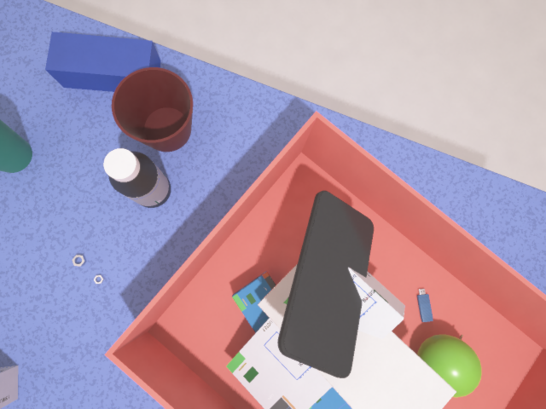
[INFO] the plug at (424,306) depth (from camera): 47 centimeters
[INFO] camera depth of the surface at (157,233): 47 centimeters
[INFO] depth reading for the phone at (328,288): 34 centimeters
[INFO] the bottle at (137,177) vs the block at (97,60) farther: the block
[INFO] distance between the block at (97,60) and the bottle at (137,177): 18 centimeters
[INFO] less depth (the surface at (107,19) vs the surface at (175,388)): the surface at (175,388)
